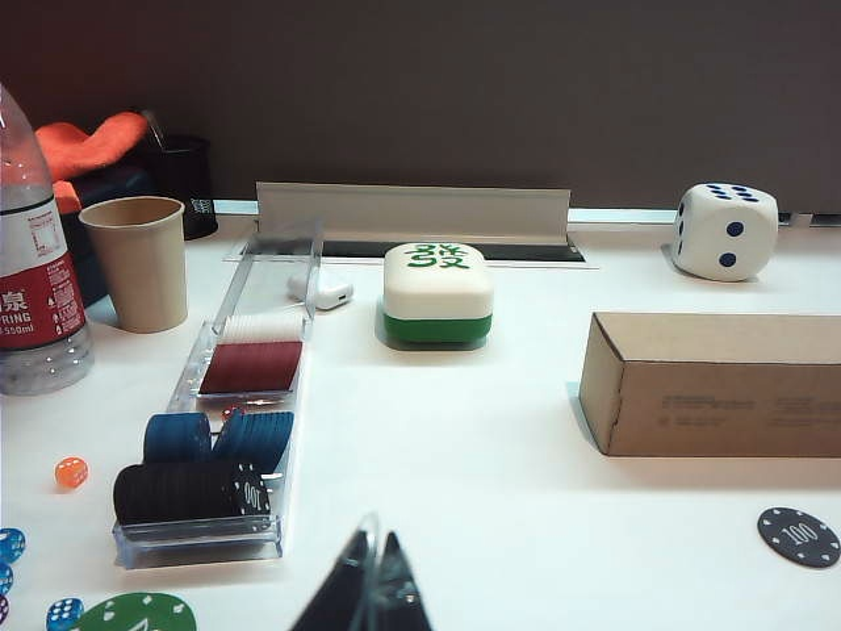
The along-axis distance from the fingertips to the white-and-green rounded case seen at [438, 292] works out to 33.6 cm.
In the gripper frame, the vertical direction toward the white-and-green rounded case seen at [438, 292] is down.
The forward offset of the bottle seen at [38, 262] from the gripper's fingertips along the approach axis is 27.7 cm.
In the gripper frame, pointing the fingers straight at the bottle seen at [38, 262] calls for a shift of 23.9 cm to the left and 7.2 cm down.
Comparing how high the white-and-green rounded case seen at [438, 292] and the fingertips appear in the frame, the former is higher.
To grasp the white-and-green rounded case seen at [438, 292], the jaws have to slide right.
